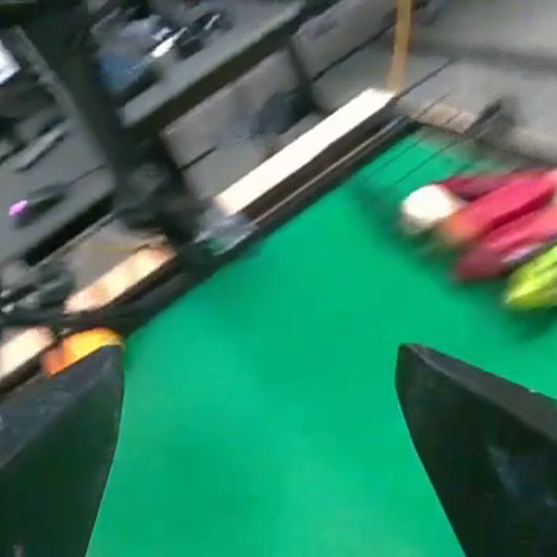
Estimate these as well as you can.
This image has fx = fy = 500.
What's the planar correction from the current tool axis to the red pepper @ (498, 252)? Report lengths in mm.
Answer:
Shift 251 mm right and 86 mm down.
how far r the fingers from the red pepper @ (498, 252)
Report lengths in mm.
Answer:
443 mm away.
